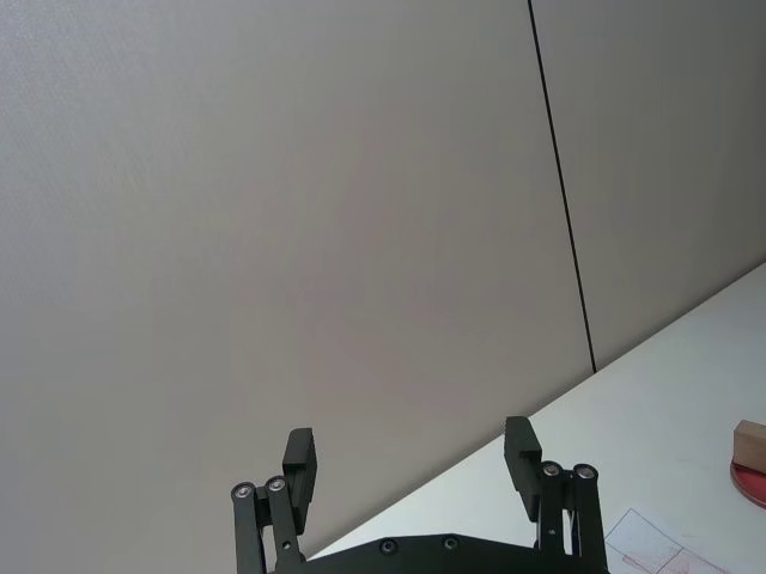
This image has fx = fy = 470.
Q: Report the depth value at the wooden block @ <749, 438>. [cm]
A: 34.0
